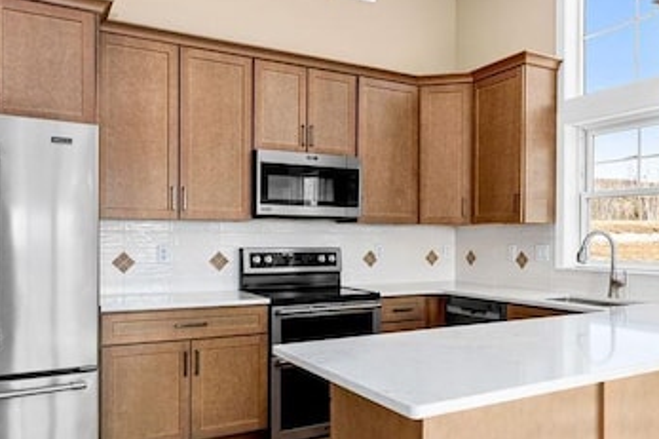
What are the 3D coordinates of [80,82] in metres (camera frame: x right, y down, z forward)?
(-1.20, -0.66, 3.15)

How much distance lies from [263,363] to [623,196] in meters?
2.34

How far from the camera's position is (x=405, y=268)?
4678mm

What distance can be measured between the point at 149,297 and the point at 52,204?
3.30 ft

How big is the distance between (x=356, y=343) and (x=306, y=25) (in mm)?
3041

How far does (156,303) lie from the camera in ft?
11.1

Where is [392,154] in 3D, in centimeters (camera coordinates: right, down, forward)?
(45, -45, 432)

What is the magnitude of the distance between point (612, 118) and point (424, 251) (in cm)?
176

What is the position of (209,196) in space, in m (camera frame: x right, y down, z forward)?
(-0.70, -0.13, 3.78)

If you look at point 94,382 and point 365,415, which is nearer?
point 365,415

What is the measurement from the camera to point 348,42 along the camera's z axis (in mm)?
4569

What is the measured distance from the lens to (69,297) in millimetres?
2806

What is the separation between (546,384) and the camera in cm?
142

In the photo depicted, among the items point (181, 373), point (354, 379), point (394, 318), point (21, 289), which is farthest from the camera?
point (394, 318)

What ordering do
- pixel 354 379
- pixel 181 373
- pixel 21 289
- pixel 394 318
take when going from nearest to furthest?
pixel 354 379
pixel 21 289
pixel 181 373
pixel 394 318

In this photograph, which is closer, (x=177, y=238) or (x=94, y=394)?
(x=94, y=394)

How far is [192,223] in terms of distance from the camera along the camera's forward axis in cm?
399

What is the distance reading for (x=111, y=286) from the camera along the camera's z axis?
379cm

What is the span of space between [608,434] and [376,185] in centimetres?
270

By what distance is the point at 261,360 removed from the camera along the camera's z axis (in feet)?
11.6

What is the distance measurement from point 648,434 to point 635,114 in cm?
212

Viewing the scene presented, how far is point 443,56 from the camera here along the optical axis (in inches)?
195
